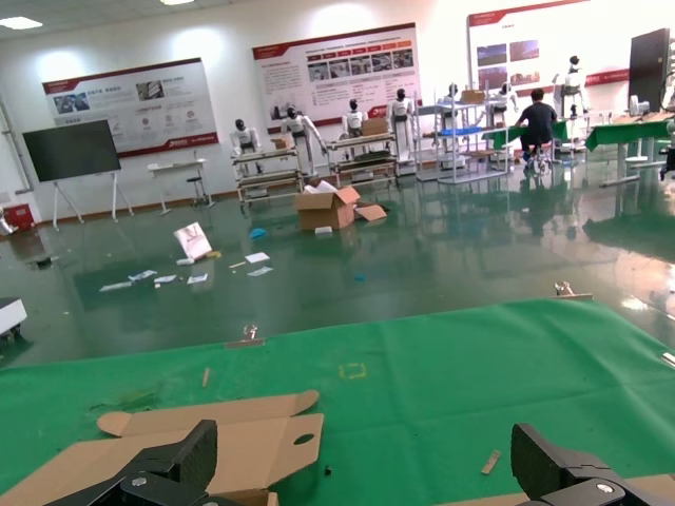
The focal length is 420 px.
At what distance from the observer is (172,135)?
6175 mm

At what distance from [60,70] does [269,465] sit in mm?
7166

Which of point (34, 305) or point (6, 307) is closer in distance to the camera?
point (6, 307)

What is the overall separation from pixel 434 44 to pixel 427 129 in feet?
4.190

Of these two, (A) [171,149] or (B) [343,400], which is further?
(A) [171,149]

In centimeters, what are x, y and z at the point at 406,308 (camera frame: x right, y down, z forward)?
(43.2, 34.2, 268.2)

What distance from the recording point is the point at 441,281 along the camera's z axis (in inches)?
118.76

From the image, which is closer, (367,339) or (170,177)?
(367,339)

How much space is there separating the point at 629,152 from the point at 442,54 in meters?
2.976

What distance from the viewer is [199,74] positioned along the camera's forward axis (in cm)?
596.8

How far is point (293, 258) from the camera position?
3.918 m

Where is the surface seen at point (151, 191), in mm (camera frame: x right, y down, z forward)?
(-2991, -1020, 6532)

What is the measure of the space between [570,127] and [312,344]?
6832mm

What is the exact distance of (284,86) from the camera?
20.540ft

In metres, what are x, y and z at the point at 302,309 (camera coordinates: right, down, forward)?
(-0.257, 0.368, 2.833)

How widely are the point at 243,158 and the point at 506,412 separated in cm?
639.4

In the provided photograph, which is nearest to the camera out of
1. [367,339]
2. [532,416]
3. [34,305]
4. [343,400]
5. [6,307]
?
[532,416]

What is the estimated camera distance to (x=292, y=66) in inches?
243.53

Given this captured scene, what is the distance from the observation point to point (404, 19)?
241.08 inches

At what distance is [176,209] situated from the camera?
692.8 centimetres

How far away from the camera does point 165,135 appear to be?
6.160 m

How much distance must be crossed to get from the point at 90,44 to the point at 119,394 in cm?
675.2

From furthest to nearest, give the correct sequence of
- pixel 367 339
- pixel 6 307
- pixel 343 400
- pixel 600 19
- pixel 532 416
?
pixel 600 19, pixel 6 307, pixel 367 339, pixel 343 400, pixel 532 416
